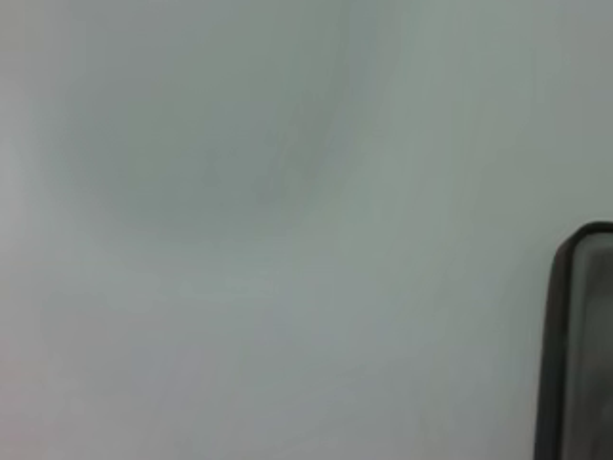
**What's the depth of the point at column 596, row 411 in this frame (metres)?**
0.230 m

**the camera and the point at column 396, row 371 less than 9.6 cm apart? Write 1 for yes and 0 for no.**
0

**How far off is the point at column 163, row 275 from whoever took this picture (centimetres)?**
23.7 cm

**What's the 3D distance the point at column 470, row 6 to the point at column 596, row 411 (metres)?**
0.093 m

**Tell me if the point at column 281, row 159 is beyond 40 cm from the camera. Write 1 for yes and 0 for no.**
0

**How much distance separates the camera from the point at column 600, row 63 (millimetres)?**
255 mm

